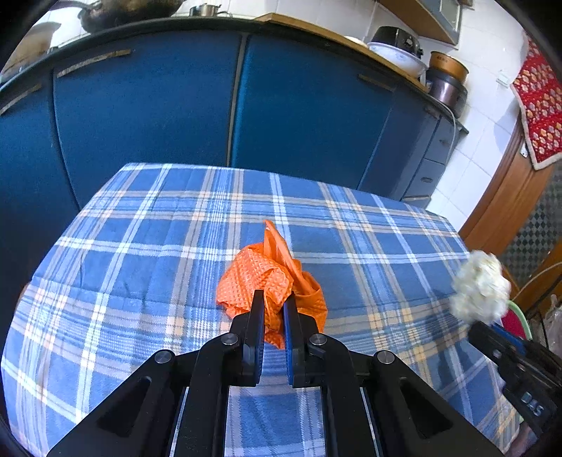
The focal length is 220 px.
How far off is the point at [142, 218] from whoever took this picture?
7.5 in.
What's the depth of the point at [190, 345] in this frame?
4.8 in.
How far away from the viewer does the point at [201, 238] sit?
7.4 in.
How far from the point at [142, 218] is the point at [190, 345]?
5.5 in.
